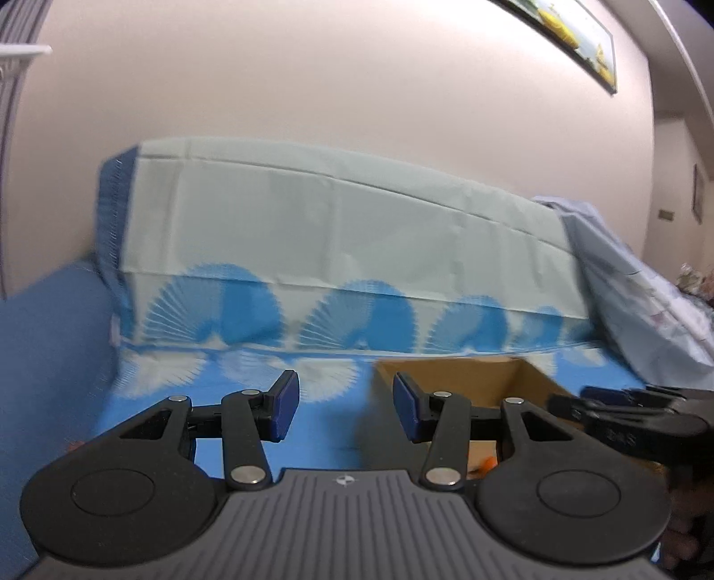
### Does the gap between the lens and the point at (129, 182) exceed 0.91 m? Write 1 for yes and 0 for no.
0

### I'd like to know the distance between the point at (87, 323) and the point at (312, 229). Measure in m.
About 0.444 m

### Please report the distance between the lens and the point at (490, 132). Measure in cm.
About 88.8 cm

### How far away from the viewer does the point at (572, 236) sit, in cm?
About 92.7 cm

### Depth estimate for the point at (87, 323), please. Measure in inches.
About 15.1 in

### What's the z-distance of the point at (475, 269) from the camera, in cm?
About 78.9 cm

